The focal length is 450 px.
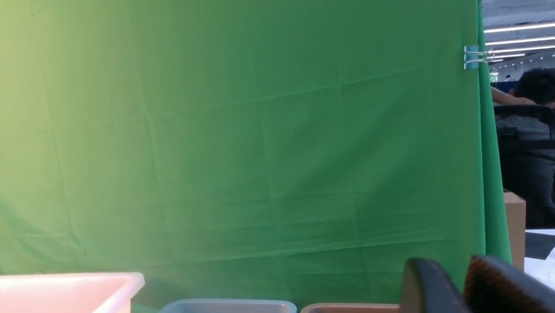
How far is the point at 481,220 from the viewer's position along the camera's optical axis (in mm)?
651

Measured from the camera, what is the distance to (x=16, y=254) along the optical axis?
0.84 meters

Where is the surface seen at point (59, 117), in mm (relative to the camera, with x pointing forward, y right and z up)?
(769, -362, 64)

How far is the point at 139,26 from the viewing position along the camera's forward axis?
0.71 m

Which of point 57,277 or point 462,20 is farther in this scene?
point 57,277

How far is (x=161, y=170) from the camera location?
753 mm

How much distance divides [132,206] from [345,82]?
41.1 centimetres

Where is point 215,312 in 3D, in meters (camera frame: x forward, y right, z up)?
(0.777, -0.107, -0.267)

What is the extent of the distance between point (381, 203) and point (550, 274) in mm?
520

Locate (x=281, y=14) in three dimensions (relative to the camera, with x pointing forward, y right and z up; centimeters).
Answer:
(66.4, 0.5, 20.4)

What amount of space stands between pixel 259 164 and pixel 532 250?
76.7cm

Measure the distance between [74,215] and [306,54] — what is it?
0.49 m

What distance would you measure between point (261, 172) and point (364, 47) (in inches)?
9.59

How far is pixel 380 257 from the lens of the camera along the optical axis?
703mm

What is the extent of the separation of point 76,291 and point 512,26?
451.5 centimetres

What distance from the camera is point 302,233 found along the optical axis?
28.53 inches

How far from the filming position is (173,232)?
77.4 centimetres

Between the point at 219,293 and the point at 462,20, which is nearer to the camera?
the point at 462,20

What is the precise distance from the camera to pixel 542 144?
1.49 metres

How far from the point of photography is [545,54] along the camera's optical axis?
4.26 m
